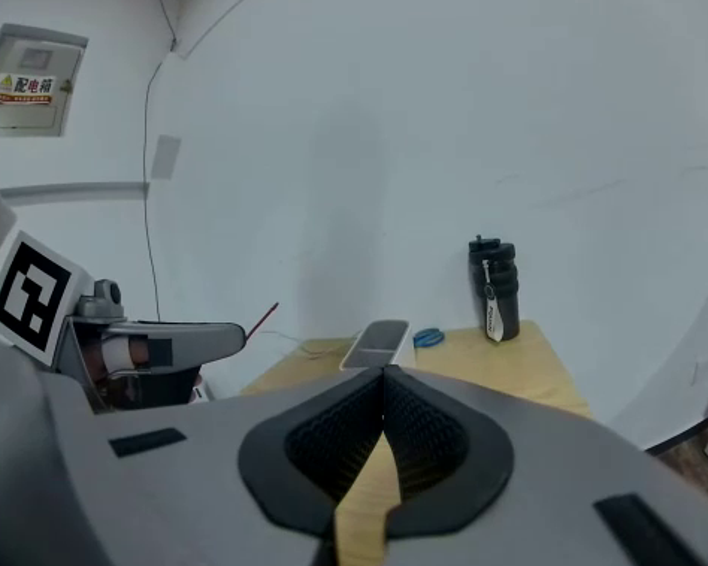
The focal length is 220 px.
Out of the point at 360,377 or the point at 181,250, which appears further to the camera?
the point at 181,250

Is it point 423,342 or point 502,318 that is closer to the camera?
point 502,318

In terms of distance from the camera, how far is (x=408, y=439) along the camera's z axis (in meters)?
0.084

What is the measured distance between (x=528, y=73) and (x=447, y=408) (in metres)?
0.589

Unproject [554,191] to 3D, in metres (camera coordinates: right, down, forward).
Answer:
(0.386, -0.171, 0.314)

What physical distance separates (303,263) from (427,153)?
1.349 ft

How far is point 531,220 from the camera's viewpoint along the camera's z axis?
0.351 m

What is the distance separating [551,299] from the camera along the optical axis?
1.208 ft

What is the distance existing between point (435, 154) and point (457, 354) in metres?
0.401

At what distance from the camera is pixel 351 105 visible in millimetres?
439

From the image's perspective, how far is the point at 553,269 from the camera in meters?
0.353

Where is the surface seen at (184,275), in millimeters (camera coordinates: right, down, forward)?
(-767, -18, 924)

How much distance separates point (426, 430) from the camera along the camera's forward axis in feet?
0.243

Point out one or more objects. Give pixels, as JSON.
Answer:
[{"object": "box", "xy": [383, 345]}]

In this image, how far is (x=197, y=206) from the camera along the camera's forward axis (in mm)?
773

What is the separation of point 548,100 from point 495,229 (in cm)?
29.9

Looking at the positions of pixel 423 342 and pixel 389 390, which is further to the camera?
pixel 423 342

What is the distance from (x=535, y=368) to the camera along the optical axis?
274 mm
